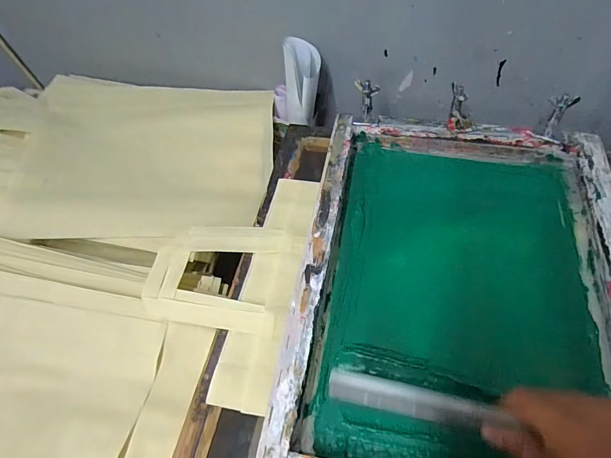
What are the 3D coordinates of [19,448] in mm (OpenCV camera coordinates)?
(-322, 250, 474)

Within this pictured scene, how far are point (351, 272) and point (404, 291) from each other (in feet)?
0.211

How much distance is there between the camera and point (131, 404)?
0.491 m

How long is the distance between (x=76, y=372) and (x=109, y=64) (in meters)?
0.538

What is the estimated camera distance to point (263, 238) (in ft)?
1.678

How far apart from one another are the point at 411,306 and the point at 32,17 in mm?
786

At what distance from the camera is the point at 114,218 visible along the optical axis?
642 mm

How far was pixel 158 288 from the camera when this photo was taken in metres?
0.526

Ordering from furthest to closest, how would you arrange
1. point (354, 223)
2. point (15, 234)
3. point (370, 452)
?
point (15, 234) → point (354, 223) → point (370, 452)

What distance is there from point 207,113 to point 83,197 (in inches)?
9.66

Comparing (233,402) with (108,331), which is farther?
(108,331)

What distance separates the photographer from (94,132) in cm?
72.0

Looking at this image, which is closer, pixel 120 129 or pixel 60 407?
pixel 60 407

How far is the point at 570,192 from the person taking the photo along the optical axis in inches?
18.65

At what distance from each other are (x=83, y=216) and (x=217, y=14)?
451 mm

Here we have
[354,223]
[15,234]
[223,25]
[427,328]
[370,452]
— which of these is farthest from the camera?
[223,25]

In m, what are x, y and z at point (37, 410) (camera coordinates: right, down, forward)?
(-0.314, 0.216, 0.493)

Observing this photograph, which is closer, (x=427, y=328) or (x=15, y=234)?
(x=427, y=328)

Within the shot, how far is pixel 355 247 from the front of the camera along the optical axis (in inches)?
18.36

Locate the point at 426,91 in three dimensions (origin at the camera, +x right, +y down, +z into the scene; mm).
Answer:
(204, -231, 630)

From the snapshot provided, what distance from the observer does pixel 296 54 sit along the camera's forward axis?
2.012 ft

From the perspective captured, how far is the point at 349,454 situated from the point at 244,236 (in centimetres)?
28.8

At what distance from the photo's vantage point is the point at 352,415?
14.30 inches
